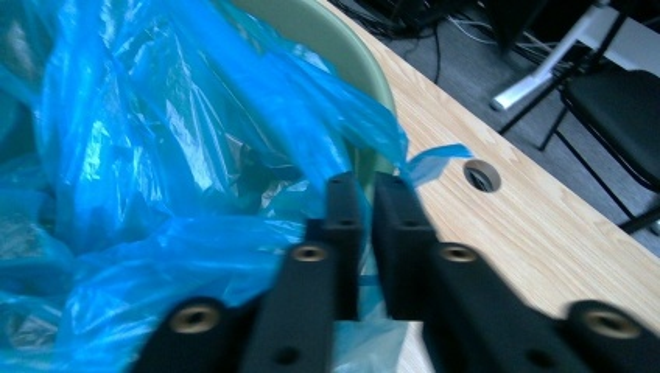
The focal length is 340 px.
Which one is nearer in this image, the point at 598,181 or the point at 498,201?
the point at 498,201

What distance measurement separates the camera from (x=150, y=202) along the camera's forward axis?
6.36 inches

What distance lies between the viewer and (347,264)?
7.5 cm

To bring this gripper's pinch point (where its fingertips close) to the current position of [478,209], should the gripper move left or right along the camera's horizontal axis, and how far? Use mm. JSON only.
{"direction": "right", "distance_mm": 161}

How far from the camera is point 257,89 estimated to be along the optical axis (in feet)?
0.526

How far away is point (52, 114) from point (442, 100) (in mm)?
443

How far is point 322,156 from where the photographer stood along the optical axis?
14.3 centimetres

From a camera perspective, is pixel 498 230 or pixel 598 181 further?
pixel 598 181

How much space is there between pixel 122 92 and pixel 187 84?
0.103ft

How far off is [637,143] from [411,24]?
1066mm

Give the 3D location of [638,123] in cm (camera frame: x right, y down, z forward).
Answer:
(78.3, -15.8, 85.0)

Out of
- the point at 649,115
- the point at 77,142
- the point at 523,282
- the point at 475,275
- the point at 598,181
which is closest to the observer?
the point at 475,275

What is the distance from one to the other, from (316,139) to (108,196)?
0.337 ft

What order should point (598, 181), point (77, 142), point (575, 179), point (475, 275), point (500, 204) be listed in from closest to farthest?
point (475, 275) < point (77, 142) < point (500, 204) < point (598, 181) < point (575, 179)

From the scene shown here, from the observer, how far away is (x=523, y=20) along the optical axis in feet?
4.619

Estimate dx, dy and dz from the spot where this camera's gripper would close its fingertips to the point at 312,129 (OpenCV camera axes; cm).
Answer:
(-1.6, -3.1, 3.5)

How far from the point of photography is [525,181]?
42.4cm

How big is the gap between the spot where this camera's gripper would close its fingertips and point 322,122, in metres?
0.052

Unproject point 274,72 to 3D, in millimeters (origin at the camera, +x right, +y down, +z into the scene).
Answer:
(-26, -55, 162)

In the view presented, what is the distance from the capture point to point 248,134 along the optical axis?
0.168 meters

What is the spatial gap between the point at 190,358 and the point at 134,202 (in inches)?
5.30

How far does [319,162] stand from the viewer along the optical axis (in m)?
0.142

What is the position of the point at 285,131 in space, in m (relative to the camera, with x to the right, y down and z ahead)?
(-0.019, -0.024, 0.151)

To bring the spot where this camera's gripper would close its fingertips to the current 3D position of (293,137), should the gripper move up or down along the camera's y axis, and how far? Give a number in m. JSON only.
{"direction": "up", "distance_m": 0.028}

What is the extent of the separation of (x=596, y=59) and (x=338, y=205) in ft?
3.746

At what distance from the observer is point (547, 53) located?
5.610ft

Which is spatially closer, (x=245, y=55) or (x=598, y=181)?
(x=245, y=55)
